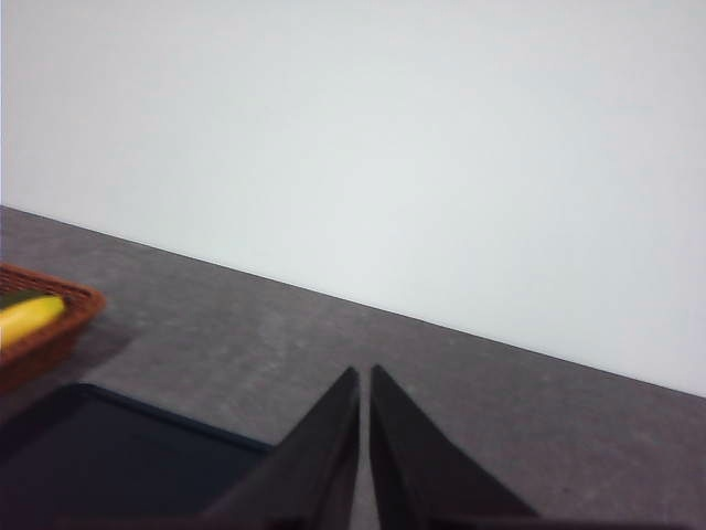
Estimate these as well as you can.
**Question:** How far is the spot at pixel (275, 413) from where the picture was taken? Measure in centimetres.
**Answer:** Around 50.8 centimetres

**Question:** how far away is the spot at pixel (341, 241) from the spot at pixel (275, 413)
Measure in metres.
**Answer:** Around 0.318 metres

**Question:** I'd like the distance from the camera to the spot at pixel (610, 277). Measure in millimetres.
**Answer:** Around 683 millimetres

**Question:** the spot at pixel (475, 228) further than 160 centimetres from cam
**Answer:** No

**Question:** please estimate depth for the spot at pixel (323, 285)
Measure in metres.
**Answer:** Around 0.789 metres

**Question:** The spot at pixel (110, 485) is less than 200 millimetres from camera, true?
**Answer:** No

